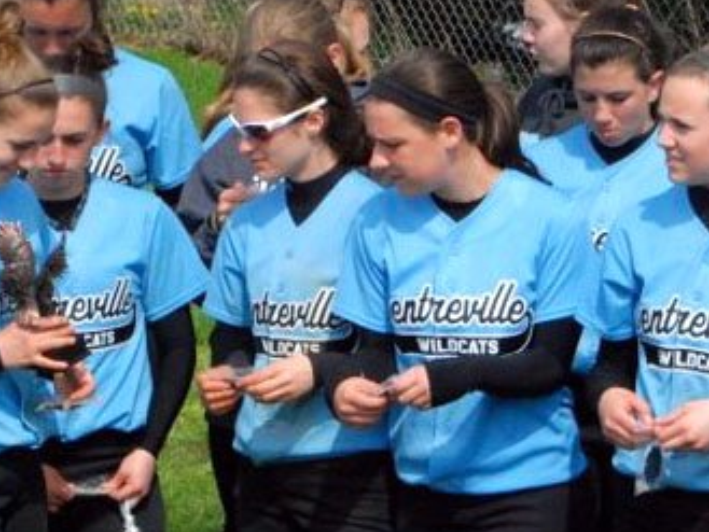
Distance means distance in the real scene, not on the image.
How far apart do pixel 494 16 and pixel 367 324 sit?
8.94 meters

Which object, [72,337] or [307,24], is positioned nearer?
[72,337]

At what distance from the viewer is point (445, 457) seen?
490 cm

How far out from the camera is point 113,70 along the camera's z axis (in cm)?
617

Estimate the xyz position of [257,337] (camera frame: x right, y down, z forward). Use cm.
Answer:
(-23, 17, 523)

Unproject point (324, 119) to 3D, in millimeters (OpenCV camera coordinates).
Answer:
(-70, -340, 5182)

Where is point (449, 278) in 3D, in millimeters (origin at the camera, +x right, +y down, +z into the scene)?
(208, 28, 4903)

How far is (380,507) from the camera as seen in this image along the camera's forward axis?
5.12 meters

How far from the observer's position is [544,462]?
195 inches

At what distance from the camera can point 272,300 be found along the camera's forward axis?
5164 millimetres

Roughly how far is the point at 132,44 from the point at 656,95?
10.6 meters

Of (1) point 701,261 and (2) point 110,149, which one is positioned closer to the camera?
(1) point 701,261

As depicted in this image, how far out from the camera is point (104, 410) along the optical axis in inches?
210

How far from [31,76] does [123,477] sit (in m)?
0.99

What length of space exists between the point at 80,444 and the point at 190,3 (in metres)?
10.6

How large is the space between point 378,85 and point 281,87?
0.29 metres

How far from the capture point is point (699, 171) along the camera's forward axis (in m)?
4.76

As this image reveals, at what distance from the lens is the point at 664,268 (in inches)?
189

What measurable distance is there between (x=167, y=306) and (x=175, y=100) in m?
0.99

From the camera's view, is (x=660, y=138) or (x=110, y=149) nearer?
(x=660, y=138)

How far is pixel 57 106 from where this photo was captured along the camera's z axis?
505 cm
